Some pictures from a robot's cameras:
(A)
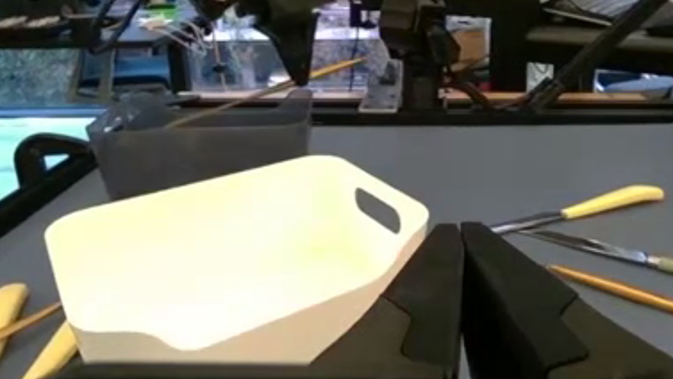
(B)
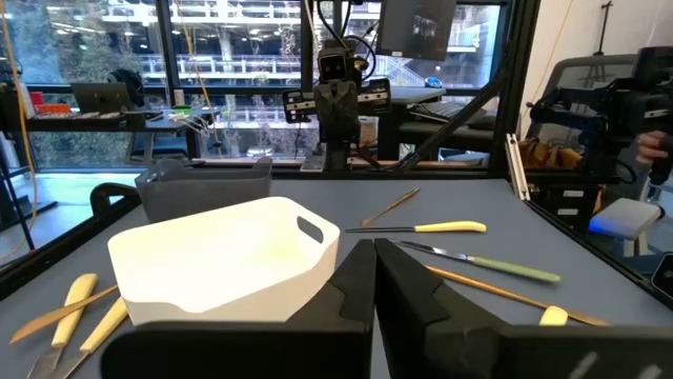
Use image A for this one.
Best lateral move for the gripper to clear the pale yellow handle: right.
